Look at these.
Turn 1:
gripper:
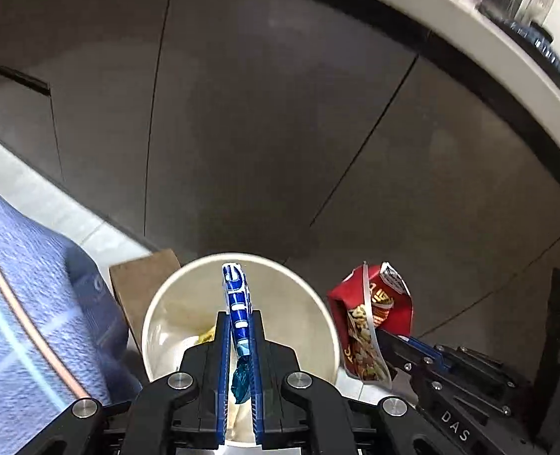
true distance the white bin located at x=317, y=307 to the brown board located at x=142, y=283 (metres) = 0.34
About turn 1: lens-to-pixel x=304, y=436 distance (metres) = 0.06
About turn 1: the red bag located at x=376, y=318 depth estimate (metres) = 0.19
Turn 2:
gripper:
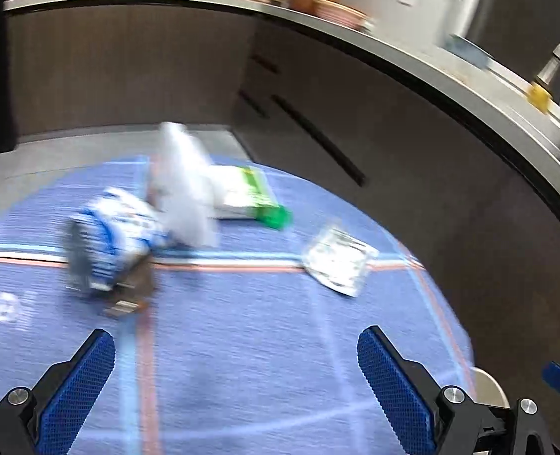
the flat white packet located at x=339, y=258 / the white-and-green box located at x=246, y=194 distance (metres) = 0.12
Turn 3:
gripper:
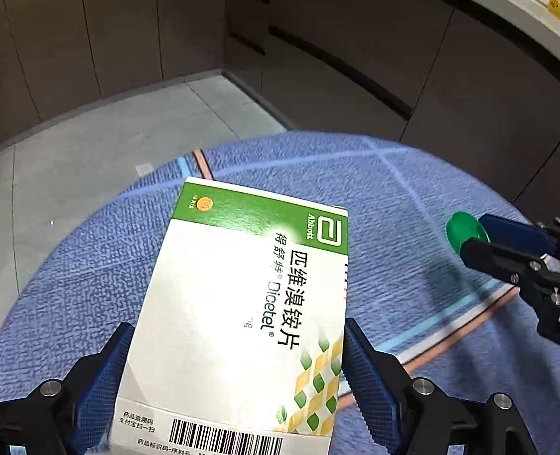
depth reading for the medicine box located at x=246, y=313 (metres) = 0.10
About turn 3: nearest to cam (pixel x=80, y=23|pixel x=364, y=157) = pixel x=364, y=157
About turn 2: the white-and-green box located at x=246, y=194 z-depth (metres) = 0.34
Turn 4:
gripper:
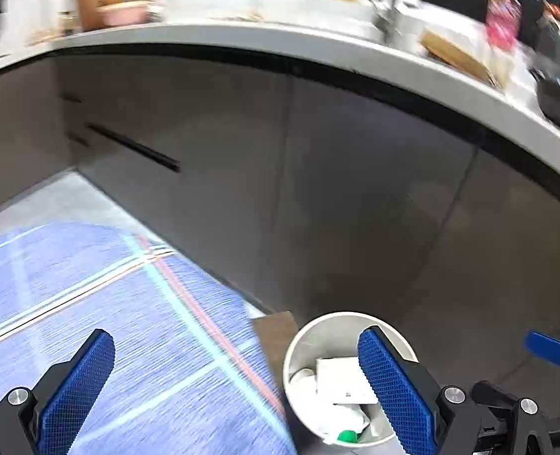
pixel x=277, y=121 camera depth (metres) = 0.57
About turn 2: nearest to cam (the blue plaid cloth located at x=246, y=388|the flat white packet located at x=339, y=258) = blue plaid cloth
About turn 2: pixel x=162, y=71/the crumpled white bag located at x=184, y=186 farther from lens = pixel x=162, y=71
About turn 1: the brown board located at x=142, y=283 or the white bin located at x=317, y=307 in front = white bin
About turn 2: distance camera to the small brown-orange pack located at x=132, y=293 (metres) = 0.19
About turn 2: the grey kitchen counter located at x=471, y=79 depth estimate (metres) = 0.99
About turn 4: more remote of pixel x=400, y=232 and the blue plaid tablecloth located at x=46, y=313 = pixel x=400, y=232
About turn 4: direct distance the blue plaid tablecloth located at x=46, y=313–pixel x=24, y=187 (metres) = 1.52
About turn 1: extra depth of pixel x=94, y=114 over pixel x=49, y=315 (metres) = 0.40
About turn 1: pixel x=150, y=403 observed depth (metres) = 0.06
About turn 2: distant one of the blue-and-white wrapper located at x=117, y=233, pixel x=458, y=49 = pixel x=458, y=49
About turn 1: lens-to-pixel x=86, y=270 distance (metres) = 0.26
